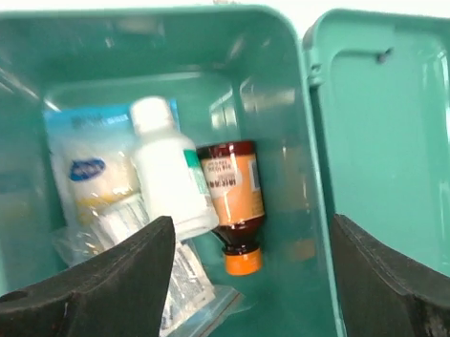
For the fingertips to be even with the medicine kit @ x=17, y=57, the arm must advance 92 mm.
